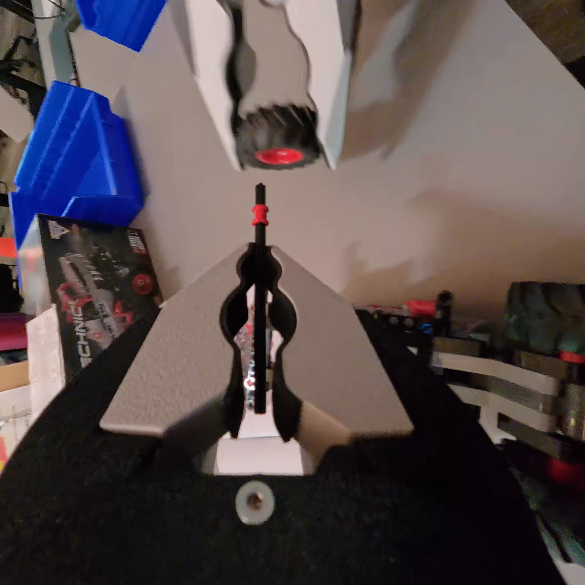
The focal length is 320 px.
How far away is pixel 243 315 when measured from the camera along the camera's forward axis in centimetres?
10.6

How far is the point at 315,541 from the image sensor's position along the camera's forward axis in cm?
4.8

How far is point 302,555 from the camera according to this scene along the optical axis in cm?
4.6

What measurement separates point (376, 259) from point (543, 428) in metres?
0.15

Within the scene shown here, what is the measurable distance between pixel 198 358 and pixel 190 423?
0.057ft

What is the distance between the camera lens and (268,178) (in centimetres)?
33.0

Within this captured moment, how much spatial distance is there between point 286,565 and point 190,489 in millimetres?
17

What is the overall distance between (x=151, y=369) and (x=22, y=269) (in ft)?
1.51

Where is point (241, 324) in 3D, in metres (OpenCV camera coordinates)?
(-0.019, 0.011, 0.109)

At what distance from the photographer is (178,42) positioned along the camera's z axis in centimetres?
41.8

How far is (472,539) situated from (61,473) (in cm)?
6.7

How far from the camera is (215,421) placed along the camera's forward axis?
2.68 inches

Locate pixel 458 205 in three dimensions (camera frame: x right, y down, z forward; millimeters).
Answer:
(112, -61, 235)

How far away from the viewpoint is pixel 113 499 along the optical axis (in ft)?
0.16

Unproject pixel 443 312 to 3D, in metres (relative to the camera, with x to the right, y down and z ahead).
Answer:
(0.077, 0.010, 0.180)

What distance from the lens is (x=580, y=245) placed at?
20.2cm

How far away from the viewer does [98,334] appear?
34.4 centimetres
